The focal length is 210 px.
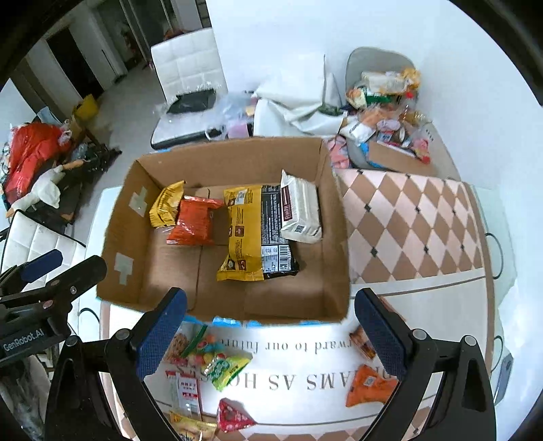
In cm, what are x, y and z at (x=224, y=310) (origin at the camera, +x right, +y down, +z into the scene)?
(-6.9, 12.3, 29.9)

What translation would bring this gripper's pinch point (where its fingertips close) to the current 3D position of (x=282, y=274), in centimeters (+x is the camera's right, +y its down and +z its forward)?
(1.7, 2.7, 16.5)

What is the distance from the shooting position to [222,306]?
0.30 metres

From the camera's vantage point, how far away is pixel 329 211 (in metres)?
0.28

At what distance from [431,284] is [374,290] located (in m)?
0.13

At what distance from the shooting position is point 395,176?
373 millimetres

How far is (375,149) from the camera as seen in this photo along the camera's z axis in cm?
72.1

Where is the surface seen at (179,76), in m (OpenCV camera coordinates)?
(-0.518, -0.884, 0.879)

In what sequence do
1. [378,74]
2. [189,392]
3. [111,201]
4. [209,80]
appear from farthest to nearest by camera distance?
[209,80] → [378,74] → [111,201] → [189,392]

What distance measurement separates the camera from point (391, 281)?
0.30 meters

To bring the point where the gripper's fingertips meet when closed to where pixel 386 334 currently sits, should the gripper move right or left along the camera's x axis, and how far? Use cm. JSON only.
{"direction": "right", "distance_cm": 4.7}

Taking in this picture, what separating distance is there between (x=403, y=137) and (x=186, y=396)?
111.7cm

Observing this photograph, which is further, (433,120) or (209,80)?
(209,80)

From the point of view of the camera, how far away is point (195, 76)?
89.7 cm

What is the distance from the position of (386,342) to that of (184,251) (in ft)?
1.10

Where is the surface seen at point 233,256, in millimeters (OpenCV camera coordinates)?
(-52, 38, 296)

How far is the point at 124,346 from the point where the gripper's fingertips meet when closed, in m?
0.09

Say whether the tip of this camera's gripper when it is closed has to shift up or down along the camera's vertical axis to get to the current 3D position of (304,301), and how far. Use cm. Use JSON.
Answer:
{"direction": "down", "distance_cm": 6.8}

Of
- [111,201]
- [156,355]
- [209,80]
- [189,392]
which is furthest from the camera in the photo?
[209,80]

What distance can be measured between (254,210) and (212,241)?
87mm

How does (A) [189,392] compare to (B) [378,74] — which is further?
(B) [378,74]

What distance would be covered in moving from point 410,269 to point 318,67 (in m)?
0.88

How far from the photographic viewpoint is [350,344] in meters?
0.27

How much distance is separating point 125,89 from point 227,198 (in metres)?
3.69

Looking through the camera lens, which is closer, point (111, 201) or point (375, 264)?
point (375, 264)

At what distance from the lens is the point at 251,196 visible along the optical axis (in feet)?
1.07

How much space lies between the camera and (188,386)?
260 millimetres
